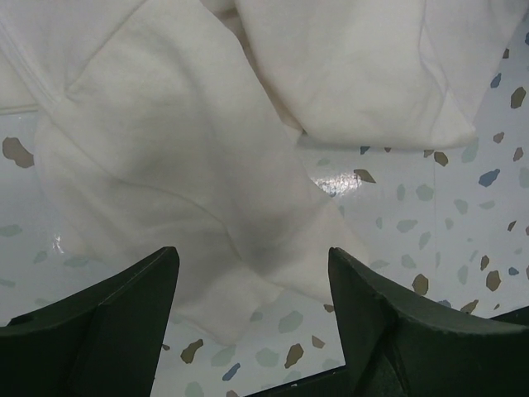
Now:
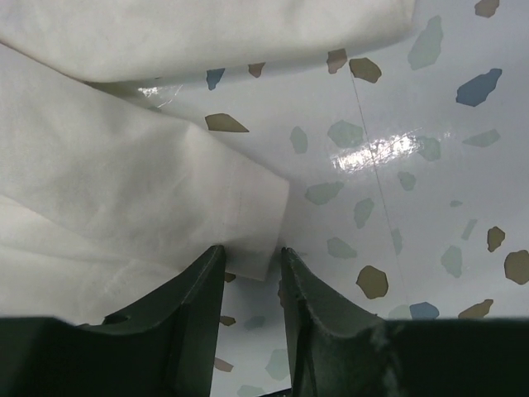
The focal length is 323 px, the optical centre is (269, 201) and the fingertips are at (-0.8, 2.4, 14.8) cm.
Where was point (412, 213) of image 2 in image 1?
[448, 243]
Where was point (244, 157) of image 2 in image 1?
[370, 198]
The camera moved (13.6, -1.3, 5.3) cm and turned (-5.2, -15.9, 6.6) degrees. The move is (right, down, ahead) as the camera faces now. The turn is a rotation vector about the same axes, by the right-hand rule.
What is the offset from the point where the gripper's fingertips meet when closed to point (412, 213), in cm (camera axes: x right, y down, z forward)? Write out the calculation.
In image 1: (448, 243)
Lens distortion: small
Corrected for the turn = (448, 243) rotated by (5.2, 15.9, -6.6) degrees = (592, 188)
Disparity in x = 592 - 412 = 180 px
Pixels from centre = 592 - 269 = 323 px
Depth = (focal length × move right - pixels from centre × move ahead) / disparity = (323 × 13.6 - 323 × 5.3) / 180 = (4392.8 - 1711.9) / 180 = 2680.9 / 180 = 14.9 cm
Right of the camera = (x - centre x) × depth / focal length = (412 - 269) × 14.9 / 323 = 6.6 cm
Down from the camera = (y - centre y) × depth / focal length = (213 - 201) × 14.9 / 323 = 0.6 cm
From the fingertips = (right, down, depth) - fingertips = (6.6, 0.6, 14.9) - (-0.8, 2.4, 14.8) = (7.4, -1.8, 0.1) cm
Between the fingers? no
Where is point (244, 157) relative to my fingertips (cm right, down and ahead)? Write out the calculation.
In image 1: (370, 198)
Lens distortion: small
Corrected for the turn = (370, 198) rotated by (5.2, 15.9, -6.6) degrees = (479, 147)
Disparity in x = 479 - 244 = 235 px
Pixels from centre = 479 - 269 = 210 px
Depth = (focal length × move right - pixels from centre × move ahead) / disparity = (323 × 13.6 - 210 × 5.3) / 235 = (4392.8 - 1113) / 235 = 3279.8 / 235 = 14.0 cm
Right of the camera = (x - centre x) × depth / focal length = (244 - 269) × 14.0 / 323 = -1.1 cm
Down from the camera = (y - centre y) × depth / focal length = (157 - 201) × 14.0 / 323 = -1.9 cm
From the fingertips = (right, down, depth) - fingertips = (-1.1, -1.9, 14.0) - (-0.8, 2.4, 14.8) = (-0.3, -4.3, -0.8) cm
Between the fingers? no
